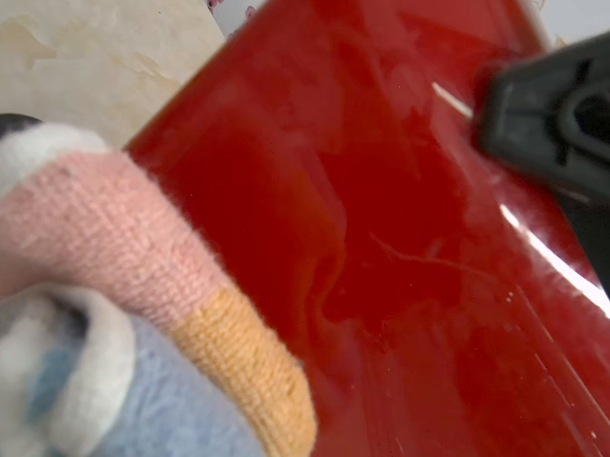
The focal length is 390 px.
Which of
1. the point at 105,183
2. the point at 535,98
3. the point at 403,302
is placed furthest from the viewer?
the point at 403,302

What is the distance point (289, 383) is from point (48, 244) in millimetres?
44

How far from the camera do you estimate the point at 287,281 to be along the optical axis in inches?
4.16

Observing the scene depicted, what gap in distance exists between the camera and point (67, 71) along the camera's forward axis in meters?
0.24

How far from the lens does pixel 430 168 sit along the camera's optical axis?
0.314 ft

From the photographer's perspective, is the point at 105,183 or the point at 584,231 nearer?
the point at 105,183

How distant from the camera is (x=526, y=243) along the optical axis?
10.1cm

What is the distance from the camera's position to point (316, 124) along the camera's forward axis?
0.09 m

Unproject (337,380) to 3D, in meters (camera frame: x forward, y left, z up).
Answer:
(0.116, -0.009, -0.043)

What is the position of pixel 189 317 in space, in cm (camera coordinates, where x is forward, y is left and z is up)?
(5.8, 1.8, -1.3)

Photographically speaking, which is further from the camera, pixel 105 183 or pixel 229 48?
pixel 229 48

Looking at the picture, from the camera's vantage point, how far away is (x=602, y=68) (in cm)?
8.3

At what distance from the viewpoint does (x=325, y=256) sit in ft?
0.34

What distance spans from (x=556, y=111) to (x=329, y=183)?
4.5 cm

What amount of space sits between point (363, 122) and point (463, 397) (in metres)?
0.08

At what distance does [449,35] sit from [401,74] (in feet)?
0.04

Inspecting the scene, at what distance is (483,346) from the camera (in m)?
0.11

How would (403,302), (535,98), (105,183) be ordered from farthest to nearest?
(403,302), (535,98), (105,183)

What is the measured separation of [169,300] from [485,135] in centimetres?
7.2

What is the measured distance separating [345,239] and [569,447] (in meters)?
0.08

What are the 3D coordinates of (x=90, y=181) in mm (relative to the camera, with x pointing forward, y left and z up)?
(54, 31, 6)

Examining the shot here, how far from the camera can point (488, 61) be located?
0.09 metres
